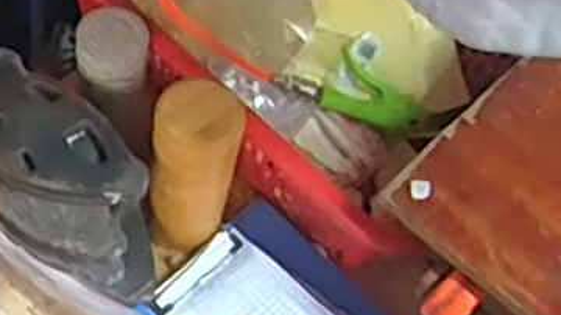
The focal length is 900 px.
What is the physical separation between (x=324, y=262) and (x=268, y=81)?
0.637 feet

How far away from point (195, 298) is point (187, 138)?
19.4 centimetres

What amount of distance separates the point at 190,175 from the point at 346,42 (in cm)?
30.2

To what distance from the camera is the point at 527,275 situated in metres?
0.72

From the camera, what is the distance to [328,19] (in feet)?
3.35

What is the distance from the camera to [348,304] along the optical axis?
0.90 m

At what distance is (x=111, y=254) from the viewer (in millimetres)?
790

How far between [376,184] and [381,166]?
0.02 meters

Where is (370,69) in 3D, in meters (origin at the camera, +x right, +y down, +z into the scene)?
(0.097, -0.096, 1.015)

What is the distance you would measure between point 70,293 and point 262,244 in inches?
8.00

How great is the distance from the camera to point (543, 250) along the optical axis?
73.3 cm

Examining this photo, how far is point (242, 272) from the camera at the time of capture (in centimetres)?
89.8

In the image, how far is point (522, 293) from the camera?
0.71m

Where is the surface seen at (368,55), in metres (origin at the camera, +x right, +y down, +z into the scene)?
(0.094, -0.110, 1.003)

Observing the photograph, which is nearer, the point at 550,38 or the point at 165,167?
the point at 550,38

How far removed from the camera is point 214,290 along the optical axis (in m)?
0.89

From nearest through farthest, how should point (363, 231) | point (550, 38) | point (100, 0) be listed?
point (550, 38) → point (363, 231) → point (100, 0)

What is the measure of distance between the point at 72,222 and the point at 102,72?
0.15 metres

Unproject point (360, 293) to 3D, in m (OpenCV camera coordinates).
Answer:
(0.080, 0.138, 0.913)

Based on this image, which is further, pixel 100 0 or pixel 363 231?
pixel 100 0

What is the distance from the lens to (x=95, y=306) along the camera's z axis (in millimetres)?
813

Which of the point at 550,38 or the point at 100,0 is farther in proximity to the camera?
the point at 100,0

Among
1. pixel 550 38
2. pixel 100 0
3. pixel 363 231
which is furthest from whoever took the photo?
pixel 100 0
